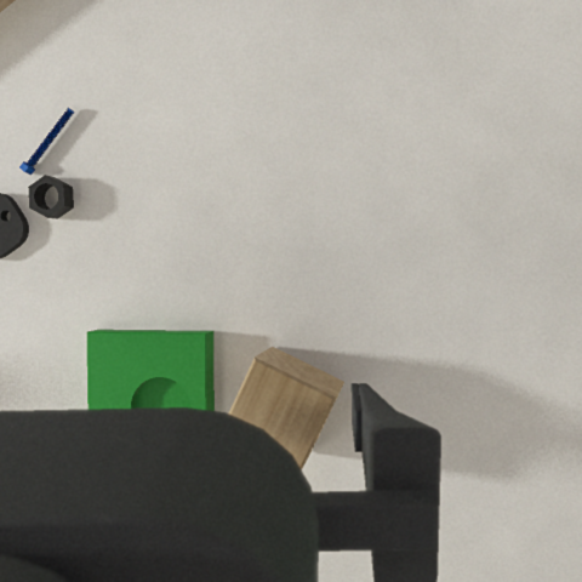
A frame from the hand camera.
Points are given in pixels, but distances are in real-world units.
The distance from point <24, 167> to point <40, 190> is 9 mm.
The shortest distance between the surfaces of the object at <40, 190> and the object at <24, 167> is 5 mm.
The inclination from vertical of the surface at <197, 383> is 90 degrees.
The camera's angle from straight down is 11 degrees.
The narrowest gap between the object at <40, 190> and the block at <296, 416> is 86 mm.
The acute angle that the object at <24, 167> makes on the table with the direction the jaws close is 49 degrees.
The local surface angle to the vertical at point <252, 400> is 90 degrees.
